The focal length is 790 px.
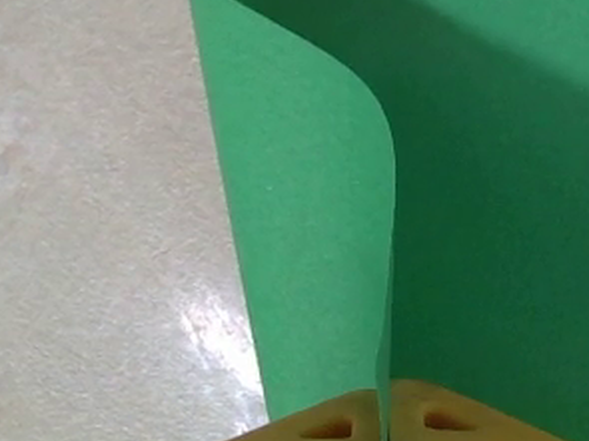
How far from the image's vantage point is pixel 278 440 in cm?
8.0

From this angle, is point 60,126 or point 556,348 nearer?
point 556,348

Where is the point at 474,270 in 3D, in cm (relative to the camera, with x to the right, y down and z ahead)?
(2.5, 0.7, 10.7)

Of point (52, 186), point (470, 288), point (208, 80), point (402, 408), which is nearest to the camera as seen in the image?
point (402, 408)

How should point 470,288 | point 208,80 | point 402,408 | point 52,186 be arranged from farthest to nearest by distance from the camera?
point 52,186 > point 208,80 > point 470,288 > point 402,408

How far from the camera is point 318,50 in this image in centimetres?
11.1

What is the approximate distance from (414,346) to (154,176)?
5.4 centimetres

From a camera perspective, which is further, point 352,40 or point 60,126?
point 60,126

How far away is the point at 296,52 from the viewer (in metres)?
0.11

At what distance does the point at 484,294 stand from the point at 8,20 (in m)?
0.11

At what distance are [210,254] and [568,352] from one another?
2.30 inches

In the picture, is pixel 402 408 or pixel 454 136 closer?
pixel 402 408

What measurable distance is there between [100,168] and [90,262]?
16 millimetres

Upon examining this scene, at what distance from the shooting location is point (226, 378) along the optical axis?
0.13m

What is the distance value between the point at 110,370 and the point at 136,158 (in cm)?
3.6

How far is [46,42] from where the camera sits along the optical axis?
0.15 m

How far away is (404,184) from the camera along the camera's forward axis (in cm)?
11.2

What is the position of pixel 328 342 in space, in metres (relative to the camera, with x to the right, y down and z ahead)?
(0.005, 0.017, 0.117)

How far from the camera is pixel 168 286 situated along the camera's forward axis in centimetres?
13.5

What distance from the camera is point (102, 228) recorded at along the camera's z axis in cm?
14.2

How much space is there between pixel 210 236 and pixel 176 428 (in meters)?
0.03

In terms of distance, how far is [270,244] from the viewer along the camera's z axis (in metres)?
0.12

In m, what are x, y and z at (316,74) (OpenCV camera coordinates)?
(0.003, -0.021, 0.112)
